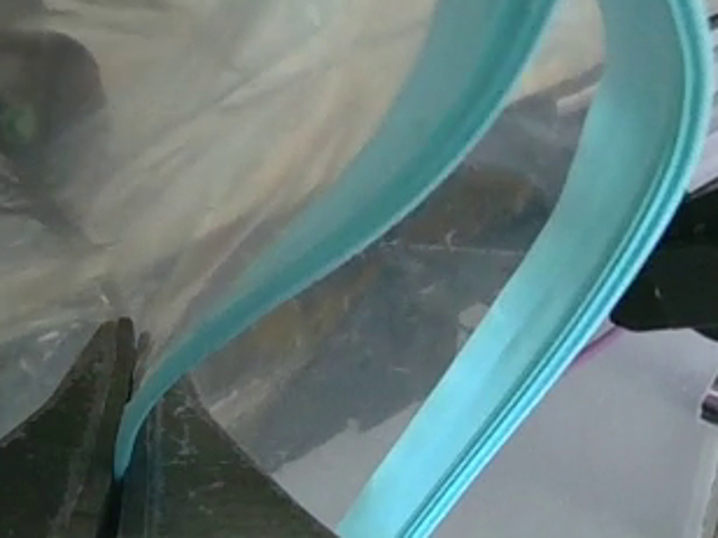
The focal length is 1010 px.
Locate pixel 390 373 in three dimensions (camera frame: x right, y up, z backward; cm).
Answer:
(1.2, -4.7, -47.0)

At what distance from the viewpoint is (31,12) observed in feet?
0.969

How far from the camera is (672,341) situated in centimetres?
69.8

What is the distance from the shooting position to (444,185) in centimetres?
44.6

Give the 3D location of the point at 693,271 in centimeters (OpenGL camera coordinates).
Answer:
(12.6, 0.0, -41.7)

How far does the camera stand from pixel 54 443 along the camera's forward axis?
0.094 meters

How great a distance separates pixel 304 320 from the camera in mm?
414

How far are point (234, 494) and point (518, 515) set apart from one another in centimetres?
56.5

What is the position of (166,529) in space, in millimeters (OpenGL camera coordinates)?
(-15, -20, -76)

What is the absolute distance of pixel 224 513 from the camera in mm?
81

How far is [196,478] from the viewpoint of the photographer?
8.8cm

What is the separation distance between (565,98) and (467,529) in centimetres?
24.9

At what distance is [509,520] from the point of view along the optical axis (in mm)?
623

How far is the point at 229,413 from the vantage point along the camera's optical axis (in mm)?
397
